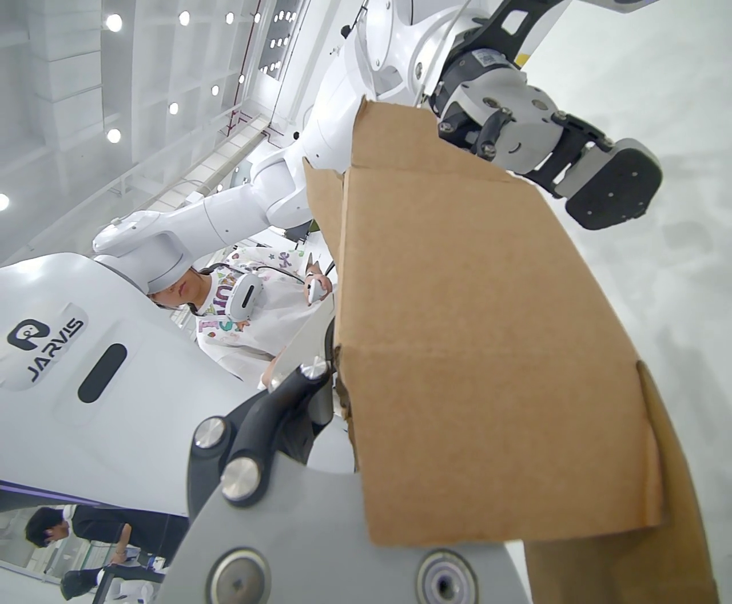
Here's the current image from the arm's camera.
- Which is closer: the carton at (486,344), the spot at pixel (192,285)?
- the carton at (486,344)
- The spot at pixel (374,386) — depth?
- 0.061 meters
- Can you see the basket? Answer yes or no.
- no
